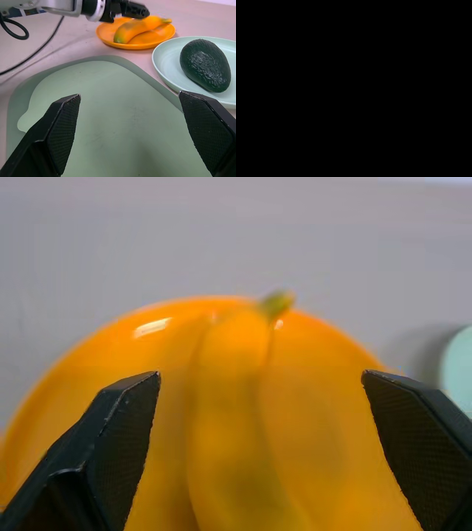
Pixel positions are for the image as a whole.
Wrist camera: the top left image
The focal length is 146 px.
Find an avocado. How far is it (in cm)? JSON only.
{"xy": [204, 65], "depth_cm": 21.0}
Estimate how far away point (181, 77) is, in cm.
23.2
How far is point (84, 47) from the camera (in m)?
0.353
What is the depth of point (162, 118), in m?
0.182
